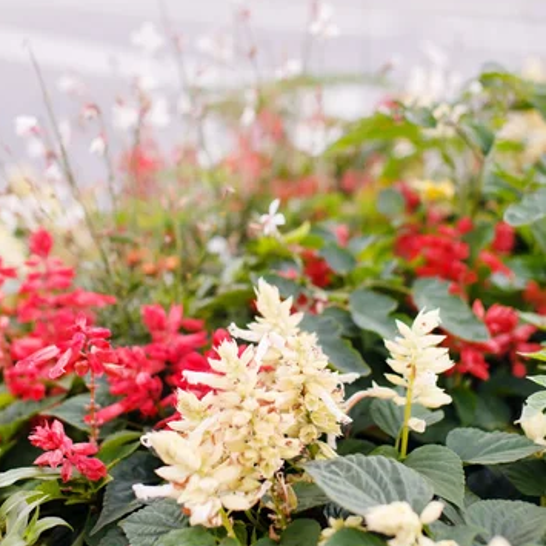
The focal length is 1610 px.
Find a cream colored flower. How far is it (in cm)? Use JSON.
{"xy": [248, 414], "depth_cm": 75.6}
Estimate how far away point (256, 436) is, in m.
0.758
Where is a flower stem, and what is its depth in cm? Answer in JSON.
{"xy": [406, 420], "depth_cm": 77.0}
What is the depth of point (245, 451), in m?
0.758
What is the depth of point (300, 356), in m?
0.763
